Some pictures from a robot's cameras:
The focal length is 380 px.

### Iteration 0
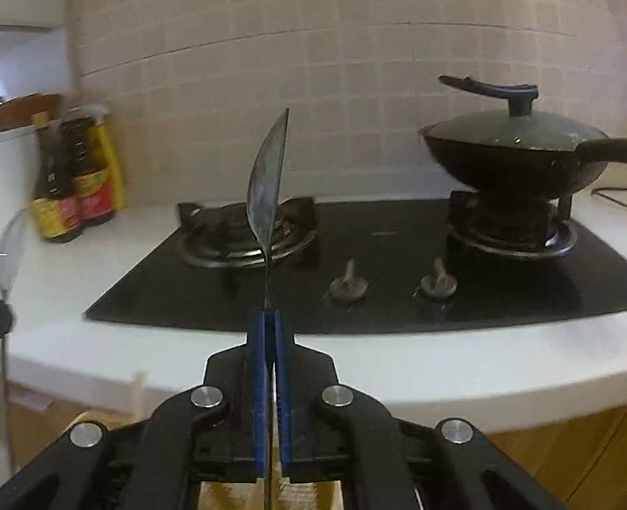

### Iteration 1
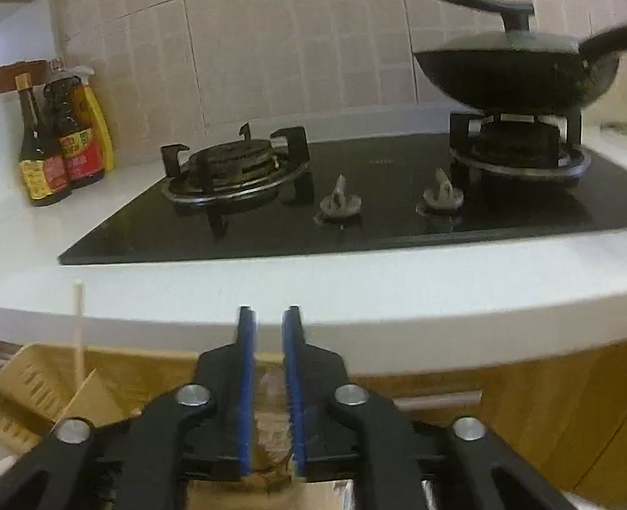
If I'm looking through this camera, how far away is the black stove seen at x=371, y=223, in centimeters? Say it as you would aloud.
Thirty-five centimetres
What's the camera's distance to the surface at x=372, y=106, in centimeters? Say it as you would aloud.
Seventy-three centimetres
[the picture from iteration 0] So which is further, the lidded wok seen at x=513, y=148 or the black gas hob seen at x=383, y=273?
The black gas hob
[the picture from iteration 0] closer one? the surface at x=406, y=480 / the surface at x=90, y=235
The surface at x=406, y=480
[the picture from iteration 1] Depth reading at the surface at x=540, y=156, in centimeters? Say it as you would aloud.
Forty-two centimetres
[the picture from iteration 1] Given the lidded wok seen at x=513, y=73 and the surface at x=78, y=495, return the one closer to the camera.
The surface at x=78, y=495
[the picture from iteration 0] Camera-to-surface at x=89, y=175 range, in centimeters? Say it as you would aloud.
Seventy centimetres
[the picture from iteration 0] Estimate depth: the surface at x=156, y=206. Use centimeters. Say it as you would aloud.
Eighty-five centimetres
